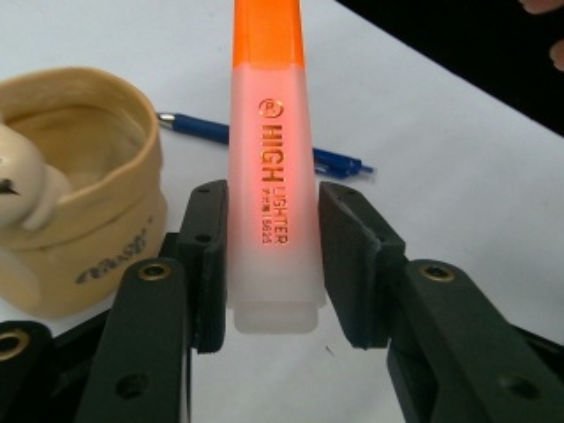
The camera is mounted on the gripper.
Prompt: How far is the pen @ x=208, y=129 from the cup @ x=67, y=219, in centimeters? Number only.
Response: 13.7

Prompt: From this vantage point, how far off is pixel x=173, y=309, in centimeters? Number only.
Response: 6.2

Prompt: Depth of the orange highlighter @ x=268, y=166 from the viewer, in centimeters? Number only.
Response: 9.9

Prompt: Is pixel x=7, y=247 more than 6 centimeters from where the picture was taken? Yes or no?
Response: Yes

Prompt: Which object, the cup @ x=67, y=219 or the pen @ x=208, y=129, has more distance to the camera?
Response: pen

